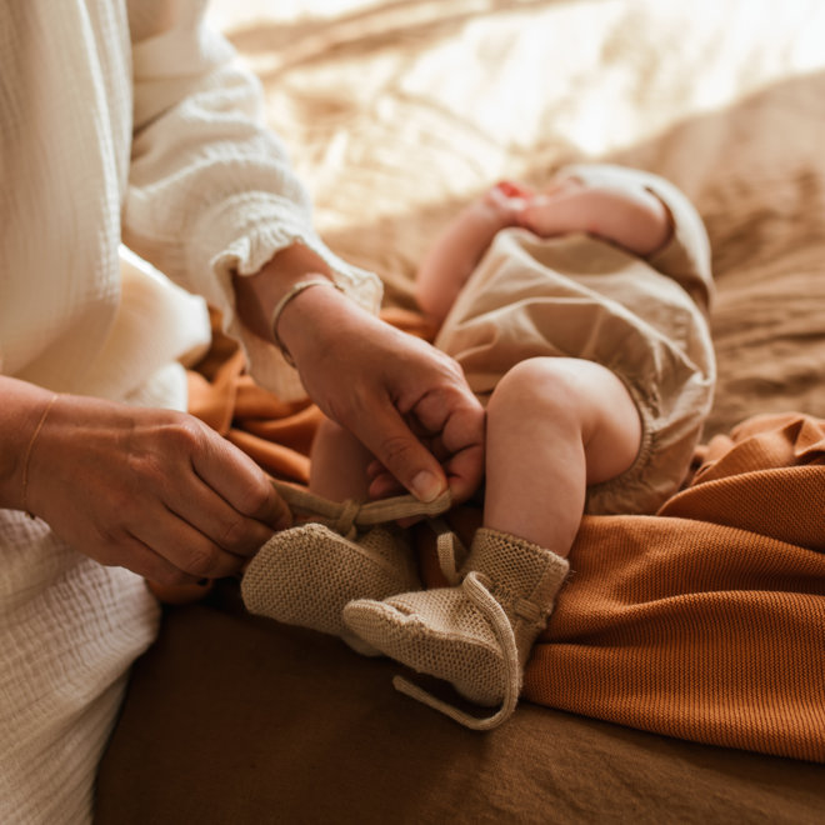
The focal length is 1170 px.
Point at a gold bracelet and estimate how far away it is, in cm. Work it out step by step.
Pixel: (29, 455)
Edge pixels: (21, 509), (55, 393)
Apparent size = √((55 - 21)² + (509 - 393)²) = 121 px
Real size ≈ 7.5 cm
Depth = focal length × real size / apparent size = 1170 × 7.5 / 121 = 72.5 cm
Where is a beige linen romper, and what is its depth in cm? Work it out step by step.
Pixel: (603, 329)
Edge pixels: (520, 229), (695, 444)
Apparent size = √((695 - 520)² + (444 - 229)²) = 277 px
Real size ≈ 21.7 cm
Depth = focal length × real size / apparent size = 1170 × 21.7 / 277 = 91.7 cm
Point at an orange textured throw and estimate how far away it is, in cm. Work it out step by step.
Pixel: (705, 603)
Edge pixels: (620, 723), (823, 423)
Apparent size = √((823 - 620)² + (723 - 423)²) = 362 px
Real size ≈ 22.4 cm
Depth = focal length × real size / apparent size = 1170 × 22.4 / 362 = 72.4 cm
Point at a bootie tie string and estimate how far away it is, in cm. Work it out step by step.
Pixel: (359, 509)
Edge pixels: (284, 500), (445, 511)
Apparent size = √((445 - 284)² + (511 - 500)²) = 161 px
Real size ≈ 10.8 cm
Depth = focal length × real size / apparent size = 1170 × 10.8 / 161 = 78.5 cm
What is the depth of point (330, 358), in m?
0.79
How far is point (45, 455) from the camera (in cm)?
71.9
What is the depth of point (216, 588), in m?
0.88
